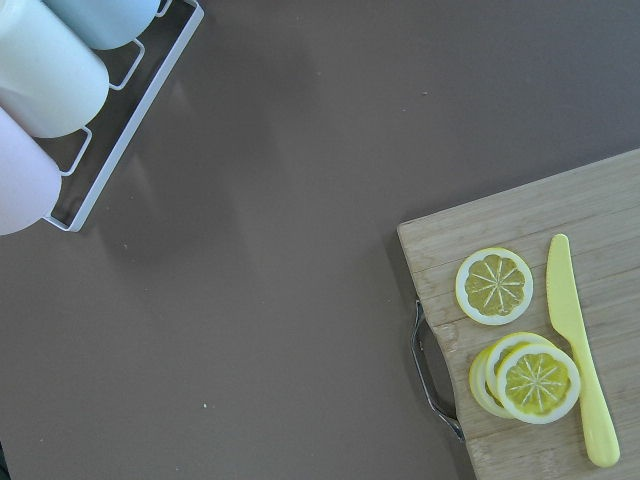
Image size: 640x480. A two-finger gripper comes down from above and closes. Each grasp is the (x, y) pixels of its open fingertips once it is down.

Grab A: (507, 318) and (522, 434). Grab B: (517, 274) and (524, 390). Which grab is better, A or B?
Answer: A

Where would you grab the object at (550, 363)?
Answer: [[523, 435], [529, 315]]

